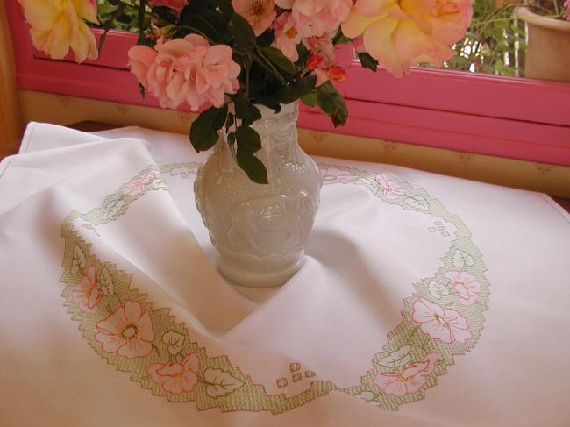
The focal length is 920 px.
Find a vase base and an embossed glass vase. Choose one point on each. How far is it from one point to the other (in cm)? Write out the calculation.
Vase base: at (260, 275), depth: about 126.4 cm
Embossed glass vase: at (260, 209), depth: about 120.1 cm
Gap across the image: about 9.0 cm
Depth gap = 126.4 - 120.1 = 6.3 cm
Distance = sqrt(gap across the image^2 + depth gap^2) = sqrt(9.0^2 + 6.3^2) = 11.0 cm
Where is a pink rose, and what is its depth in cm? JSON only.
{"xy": [186, 72], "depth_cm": 98.5}
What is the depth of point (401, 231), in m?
1.397
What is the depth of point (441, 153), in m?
1.654
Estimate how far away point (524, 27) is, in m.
1.586
